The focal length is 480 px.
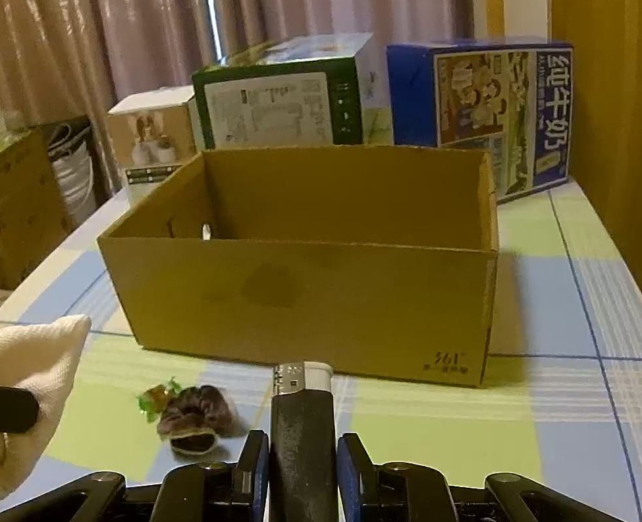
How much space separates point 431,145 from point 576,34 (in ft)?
1.16

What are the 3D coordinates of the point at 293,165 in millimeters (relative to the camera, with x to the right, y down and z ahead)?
(-31, -110, 560)

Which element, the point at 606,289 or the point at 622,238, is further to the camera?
the point at 622,238

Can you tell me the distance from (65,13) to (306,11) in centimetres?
88.2

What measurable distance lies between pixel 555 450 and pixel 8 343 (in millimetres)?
361

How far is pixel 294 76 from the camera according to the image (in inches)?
21.65

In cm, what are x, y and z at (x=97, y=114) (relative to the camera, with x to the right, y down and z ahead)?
(-81.3, -56.5, 164.5)

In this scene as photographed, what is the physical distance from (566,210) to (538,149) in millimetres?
97

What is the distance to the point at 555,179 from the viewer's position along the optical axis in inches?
27.92

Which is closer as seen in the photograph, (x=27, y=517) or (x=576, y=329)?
(x=27, y=517)

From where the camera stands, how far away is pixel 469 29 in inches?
55.01

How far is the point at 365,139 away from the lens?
589 mm

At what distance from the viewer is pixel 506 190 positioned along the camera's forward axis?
667mm

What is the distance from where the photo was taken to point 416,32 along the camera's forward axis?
1.46m

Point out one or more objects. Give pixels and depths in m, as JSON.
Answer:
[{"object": "black lighter", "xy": [304, 464], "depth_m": 0.126}]

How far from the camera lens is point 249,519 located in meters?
0.09

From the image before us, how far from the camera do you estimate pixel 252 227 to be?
62.2cm

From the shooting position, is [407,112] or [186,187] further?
[407,112]
